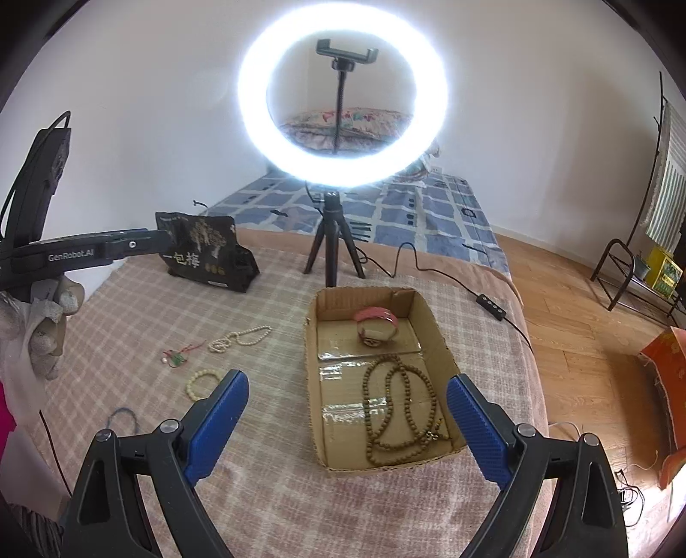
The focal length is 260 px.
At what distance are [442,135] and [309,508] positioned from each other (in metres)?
1.706

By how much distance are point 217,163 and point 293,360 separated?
853 mm

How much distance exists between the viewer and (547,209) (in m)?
1.307

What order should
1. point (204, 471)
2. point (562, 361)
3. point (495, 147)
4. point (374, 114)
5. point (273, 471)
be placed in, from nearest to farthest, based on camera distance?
point (204, 471) → point (273, 471) → point (562, 361) → point (374, 114) → point (495, 147)

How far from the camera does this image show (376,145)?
1.002m

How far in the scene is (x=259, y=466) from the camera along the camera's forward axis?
0.833ft

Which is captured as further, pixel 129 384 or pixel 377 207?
pixel 377 207

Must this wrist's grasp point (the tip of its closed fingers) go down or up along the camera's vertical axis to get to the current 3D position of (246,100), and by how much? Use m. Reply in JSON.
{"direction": "up", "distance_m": 0.294}

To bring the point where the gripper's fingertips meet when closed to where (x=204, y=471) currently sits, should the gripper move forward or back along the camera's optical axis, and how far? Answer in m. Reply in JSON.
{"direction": "back", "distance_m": 0.069}

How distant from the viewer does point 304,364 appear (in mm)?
370

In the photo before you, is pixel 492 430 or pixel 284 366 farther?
pixel 284 366

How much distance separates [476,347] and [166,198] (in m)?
0.906

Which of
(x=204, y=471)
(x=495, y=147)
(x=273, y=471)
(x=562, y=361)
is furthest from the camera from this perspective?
(x=495, y=147)

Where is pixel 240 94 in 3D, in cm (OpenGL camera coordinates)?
(-13.7, 26.6, -24.8)

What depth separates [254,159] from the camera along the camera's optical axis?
1040 millimetres

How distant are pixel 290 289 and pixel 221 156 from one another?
28.63 inches

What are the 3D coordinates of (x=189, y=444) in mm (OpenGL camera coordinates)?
(-46, -43, -60)

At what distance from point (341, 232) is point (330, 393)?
25.4cm

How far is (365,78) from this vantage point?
43.48 inches

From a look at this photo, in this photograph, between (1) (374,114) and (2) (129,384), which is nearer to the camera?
(2) (129,384)

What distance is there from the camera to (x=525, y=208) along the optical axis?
136.9 centimetres

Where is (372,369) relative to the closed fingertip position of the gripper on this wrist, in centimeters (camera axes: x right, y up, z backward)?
(3.7, -6.4, -23.3)

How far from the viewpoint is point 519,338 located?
41.3cm

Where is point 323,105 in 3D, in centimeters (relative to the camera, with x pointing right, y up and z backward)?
(-13.1, 115.5, -127.4)

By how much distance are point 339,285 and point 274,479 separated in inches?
14.33

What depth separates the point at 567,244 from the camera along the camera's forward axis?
137.5cm

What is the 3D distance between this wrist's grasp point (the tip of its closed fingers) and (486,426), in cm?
7.4
